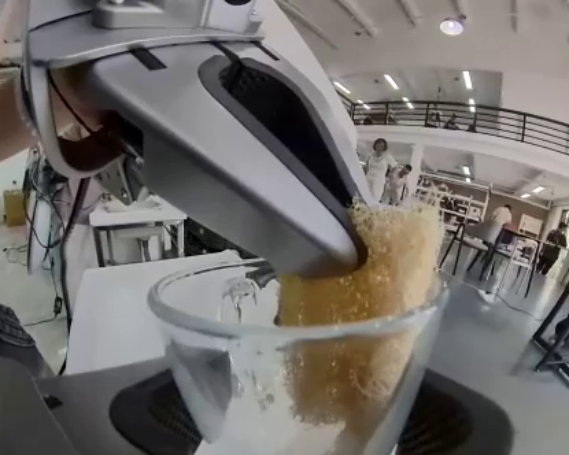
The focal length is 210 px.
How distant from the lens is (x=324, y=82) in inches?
130.41

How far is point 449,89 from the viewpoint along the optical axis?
491.4 cm

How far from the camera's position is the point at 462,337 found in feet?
3.086

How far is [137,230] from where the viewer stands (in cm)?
96.8

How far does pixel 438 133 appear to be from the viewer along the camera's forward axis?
14.037ft

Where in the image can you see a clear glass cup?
(221, 398)

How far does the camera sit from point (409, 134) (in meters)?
4.838

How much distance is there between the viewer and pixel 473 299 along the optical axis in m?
1.412
